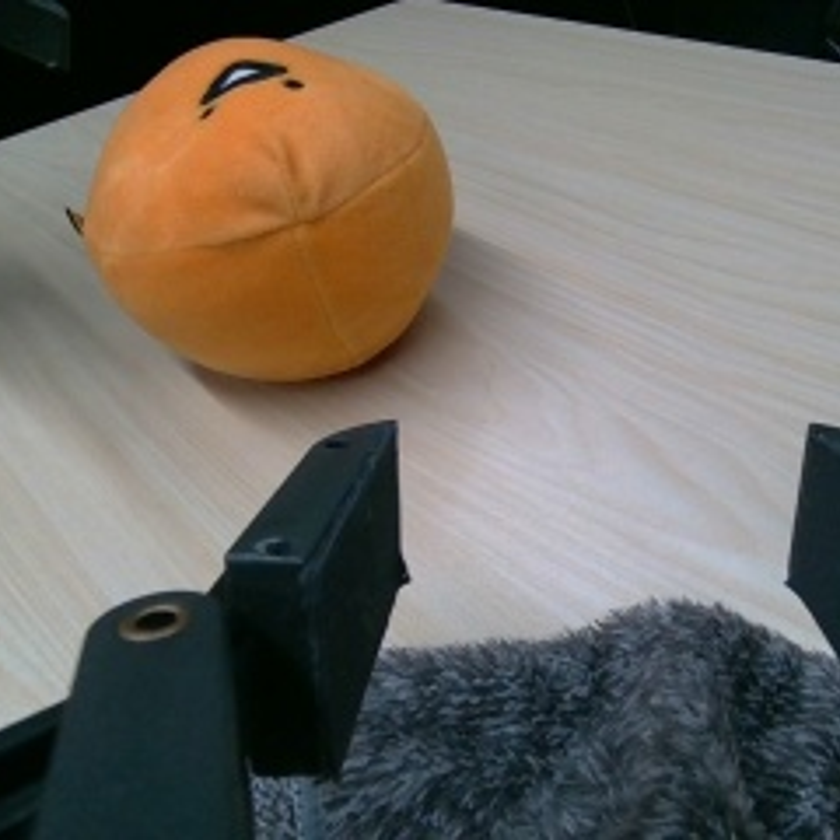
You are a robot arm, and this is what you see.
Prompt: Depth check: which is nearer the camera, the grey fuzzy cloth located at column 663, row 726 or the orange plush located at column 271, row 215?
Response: grey fuzzy cloth

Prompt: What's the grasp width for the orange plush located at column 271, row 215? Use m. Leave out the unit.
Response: 0.111

